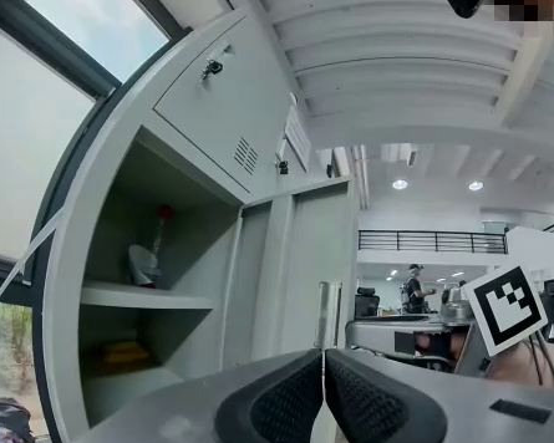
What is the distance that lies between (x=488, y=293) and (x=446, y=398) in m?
0.122

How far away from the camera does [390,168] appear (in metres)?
4.843

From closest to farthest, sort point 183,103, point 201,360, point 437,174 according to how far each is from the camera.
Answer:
point 183,103 → point 201,360 → point 437,174

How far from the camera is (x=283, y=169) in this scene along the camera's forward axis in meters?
0.528

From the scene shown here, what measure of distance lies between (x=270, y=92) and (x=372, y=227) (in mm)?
6301

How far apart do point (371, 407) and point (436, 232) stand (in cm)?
671.0

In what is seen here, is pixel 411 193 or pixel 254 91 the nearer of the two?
pixel 254 91

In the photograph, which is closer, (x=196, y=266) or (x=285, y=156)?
(x=196, y=266)

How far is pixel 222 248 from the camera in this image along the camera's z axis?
0.428 metres

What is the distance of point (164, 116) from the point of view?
0.840ft

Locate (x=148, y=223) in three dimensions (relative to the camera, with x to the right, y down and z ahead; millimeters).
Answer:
(-387, -6, 543)

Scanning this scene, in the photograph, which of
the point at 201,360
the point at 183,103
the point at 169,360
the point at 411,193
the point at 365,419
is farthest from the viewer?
the point at 411,193

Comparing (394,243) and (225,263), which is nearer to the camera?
(225,263)

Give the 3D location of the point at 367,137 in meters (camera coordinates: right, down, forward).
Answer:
(0.811, -0.825, 1.610)

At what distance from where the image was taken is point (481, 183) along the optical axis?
126.67 inches

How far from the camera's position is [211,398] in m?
0.048

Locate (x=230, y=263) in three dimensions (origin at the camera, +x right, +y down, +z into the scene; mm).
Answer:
(-93, 80, 370)

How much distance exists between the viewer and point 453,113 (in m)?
1.140

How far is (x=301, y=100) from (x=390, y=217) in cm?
527.3

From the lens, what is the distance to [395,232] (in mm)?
5457

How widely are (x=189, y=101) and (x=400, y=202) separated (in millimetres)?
6578

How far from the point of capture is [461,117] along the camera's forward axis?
110.0cm

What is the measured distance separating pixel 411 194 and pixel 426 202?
0.559 m
